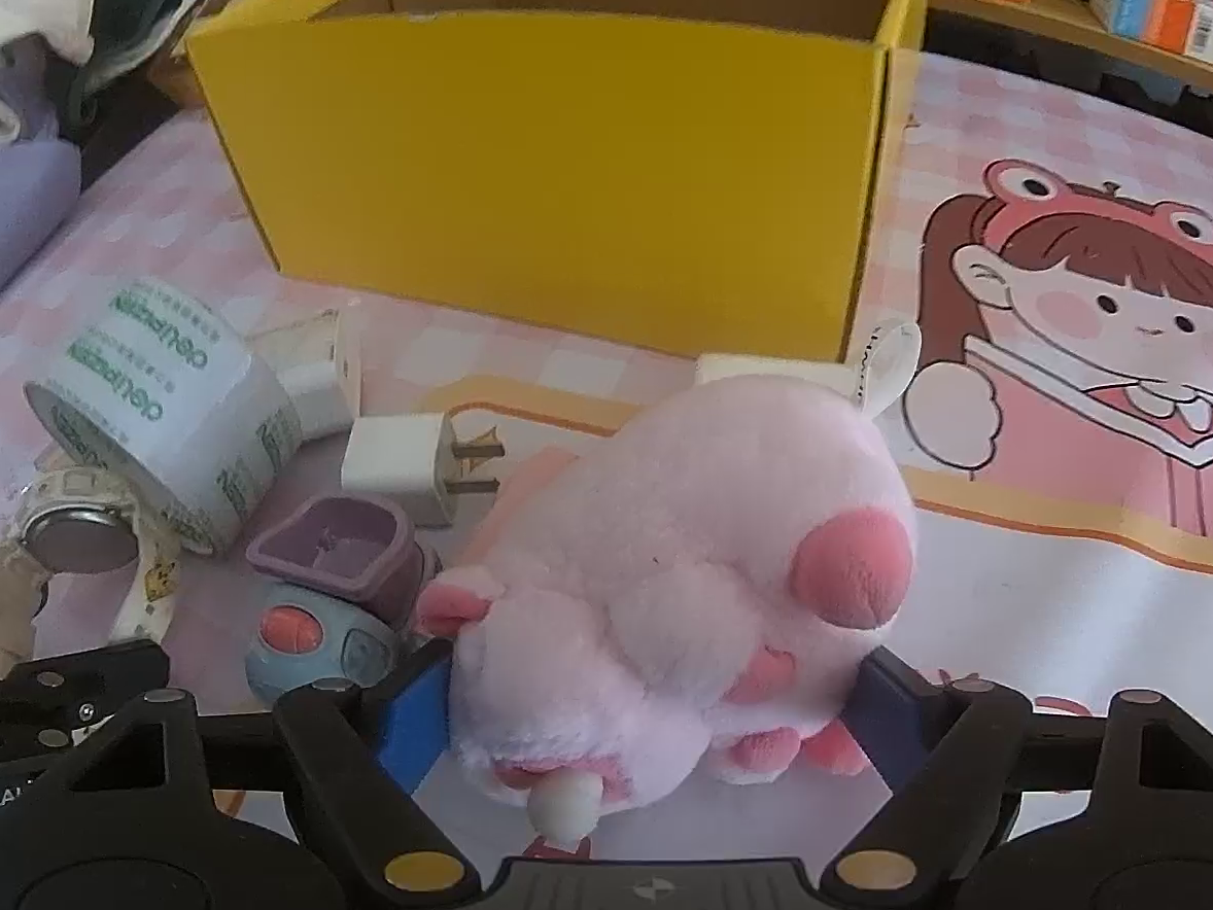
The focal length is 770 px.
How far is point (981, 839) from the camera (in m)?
0.06
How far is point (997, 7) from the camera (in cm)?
38.3
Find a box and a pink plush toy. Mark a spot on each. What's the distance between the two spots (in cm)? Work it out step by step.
Box: at (620, 116), depth ≈ 18.4 cm
Pink plush toy: at (688, 599), depth ≈ 11.2 cm
Difference across the image ≈ 11.1 cm
Depth difference = 18.4 − 11.2 = 7.2 cm
Straight-line distance = √(difference across the image² + depth difference²) = √(11.1² + 7.2²) = 13.2 cm
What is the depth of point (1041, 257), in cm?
28.2
